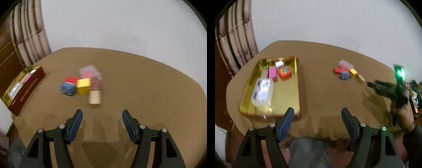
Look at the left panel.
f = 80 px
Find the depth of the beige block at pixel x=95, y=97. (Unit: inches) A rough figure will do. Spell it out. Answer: Seven inches.
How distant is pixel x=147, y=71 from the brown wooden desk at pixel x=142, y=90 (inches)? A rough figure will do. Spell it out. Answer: Four inches.
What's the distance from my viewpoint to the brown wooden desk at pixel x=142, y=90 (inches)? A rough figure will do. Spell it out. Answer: Seven inches.
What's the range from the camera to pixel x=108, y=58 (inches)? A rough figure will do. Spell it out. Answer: Thirteen inches.
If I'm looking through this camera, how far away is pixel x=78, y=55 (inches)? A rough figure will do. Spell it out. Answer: Fifteen inches.
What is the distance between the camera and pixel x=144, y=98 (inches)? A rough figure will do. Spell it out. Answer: Seven inches.
